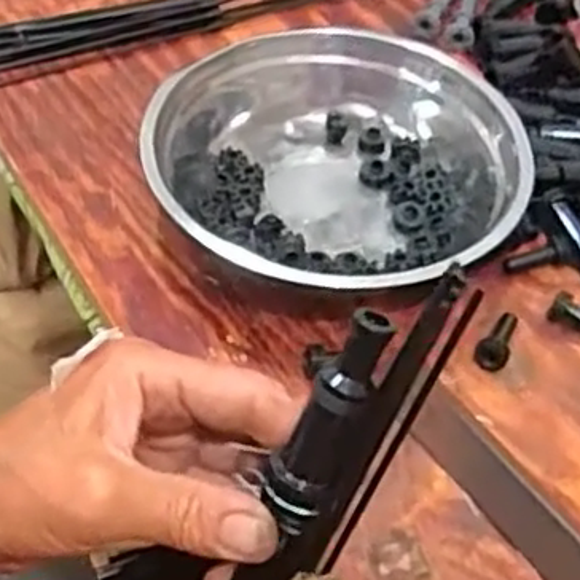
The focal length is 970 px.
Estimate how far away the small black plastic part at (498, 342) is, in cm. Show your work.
Edge pixels: (505, 312), (490, 372)
Actual size ≈ 3.4 cm
Size in pixels = √((505 - 490)² + (372 - 312)²) = 62 px
Depth = focal length · actual size / size in pixels = 970 · 3.4 / 62 = 53.2 cm
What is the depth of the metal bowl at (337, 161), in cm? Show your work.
Edge pixels: (140, 161), (533, 161)
Actual size ≈ 23.7 cm
Size in pixels = 533 - 140 = 393 px
Depth = focal length · actual size / size in pixels = 970 · 23.7 / 393 = 58.5 cm
